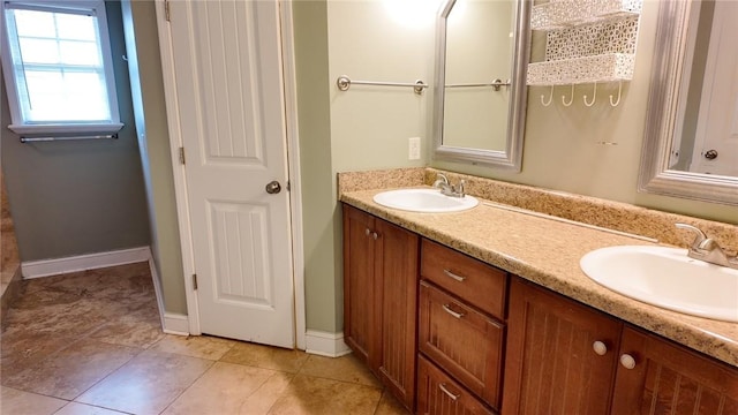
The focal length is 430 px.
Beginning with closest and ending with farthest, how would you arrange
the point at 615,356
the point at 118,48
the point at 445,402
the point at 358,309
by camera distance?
the point at 615,356
the point at 445,402
the point at 358,309
the point at 118,48

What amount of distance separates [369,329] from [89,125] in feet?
9.28

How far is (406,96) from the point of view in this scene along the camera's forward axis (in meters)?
2.18

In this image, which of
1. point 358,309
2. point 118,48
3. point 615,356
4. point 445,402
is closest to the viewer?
point 615,356

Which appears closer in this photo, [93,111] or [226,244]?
[226,244]

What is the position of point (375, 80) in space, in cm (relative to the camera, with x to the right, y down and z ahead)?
(3, -62, 207)

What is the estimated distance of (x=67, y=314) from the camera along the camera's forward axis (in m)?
2.79

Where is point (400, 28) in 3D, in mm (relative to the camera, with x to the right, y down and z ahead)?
(156, -880, 2088)

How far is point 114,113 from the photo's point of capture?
3424 millimetres

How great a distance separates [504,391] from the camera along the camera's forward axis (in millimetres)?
1253

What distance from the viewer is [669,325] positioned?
2.72 ft

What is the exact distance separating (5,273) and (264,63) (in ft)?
8.70

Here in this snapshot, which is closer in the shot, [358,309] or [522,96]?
[522,96]

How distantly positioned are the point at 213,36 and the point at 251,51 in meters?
0.21

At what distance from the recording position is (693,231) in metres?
1.13

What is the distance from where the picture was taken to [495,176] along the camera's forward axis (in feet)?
6.38

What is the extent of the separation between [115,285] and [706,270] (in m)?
3.55

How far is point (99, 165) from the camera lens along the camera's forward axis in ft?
11.3

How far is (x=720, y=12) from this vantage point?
1169 mm

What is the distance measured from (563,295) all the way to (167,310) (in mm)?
2250

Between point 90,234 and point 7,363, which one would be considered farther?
point 90,234

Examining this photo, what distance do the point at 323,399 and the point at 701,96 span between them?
1.82 meters

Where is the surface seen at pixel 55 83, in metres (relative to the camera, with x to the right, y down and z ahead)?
(-2.39, -0.95, 3.25)
